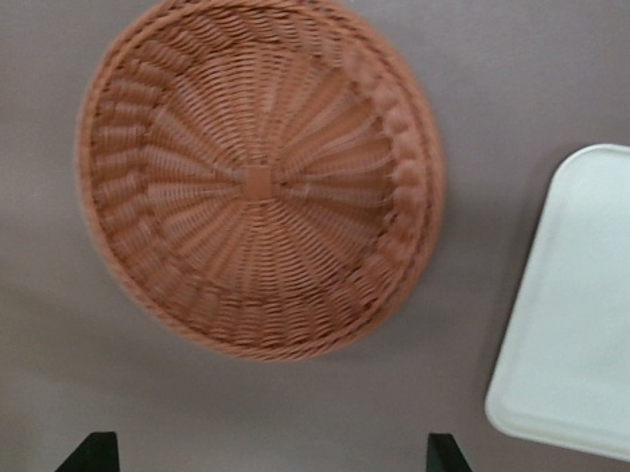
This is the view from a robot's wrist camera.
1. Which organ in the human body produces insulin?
The pancreas
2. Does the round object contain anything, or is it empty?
The round object is empty.
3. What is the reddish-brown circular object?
It is a wicker basket.
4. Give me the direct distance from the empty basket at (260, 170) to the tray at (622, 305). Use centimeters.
The distance is about 32.3 cm.
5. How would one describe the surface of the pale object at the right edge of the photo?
The pale object has a plain, largely smooth surface without any evident pattern.
